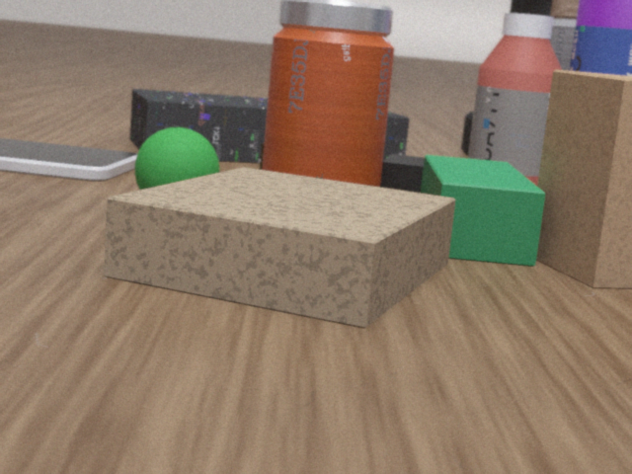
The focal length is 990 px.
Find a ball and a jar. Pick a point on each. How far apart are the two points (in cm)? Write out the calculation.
Ball: at (174, 158), depth ≈ 44.9 cm
Jar: at (329, 91), depth ≈ 48.2 cm
Difference in the image plane ≈ 7.9 cm
Depth difference = 48.2 - 44.9 = 3.3 cm
Straight-line distance = sqrt(difference in the image plane^2 + depth difference^2) = sqrt(7.9^2 + 3.3^2) = 8.6 cm
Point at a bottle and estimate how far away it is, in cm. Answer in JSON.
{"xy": [514, 95], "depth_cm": 59.6}
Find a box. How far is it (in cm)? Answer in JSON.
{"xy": [280, 242], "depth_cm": 31.8}
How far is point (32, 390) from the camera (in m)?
0.24
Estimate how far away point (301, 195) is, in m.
0.38
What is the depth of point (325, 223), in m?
0.33
